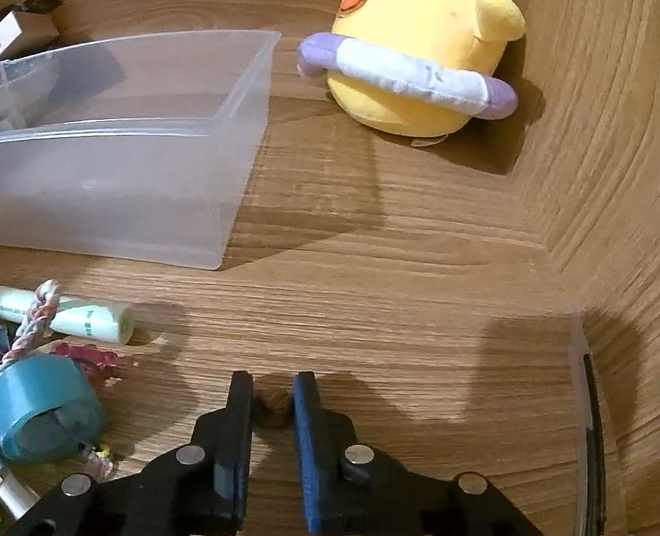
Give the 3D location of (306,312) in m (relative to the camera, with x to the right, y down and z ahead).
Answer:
(-0.010, 0.018, 0.153)

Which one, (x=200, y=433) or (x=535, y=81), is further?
(x=535, y=81)

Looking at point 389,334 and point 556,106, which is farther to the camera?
point 556,106

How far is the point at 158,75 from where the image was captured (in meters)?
0.225

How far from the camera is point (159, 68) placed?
0.725 ft

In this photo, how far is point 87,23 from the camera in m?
0.264

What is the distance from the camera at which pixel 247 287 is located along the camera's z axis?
0.157 m

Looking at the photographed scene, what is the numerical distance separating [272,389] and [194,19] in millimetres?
352

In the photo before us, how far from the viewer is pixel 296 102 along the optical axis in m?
0.298

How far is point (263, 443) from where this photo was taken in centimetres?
11.3

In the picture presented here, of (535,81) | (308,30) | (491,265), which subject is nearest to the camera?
(491,265)

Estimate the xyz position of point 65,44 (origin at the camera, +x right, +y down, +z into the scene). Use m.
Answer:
(-0.275, -0.260, 0.273)

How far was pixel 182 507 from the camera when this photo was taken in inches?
2.23

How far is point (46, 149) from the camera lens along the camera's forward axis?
0.104 metres

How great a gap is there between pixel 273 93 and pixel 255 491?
314 millimetres

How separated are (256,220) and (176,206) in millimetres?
60

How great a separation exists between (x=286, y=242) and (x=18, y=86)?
0.940ft

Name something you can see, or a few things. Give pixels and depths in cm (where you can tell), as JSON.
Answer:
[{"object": "thin dark strip", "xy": [594, 434]}, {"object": "small brown bead", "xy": [273, 405], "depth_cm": 11.7}, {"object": "yellow plush chick", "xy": [418, 35], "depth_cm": 18.3}]
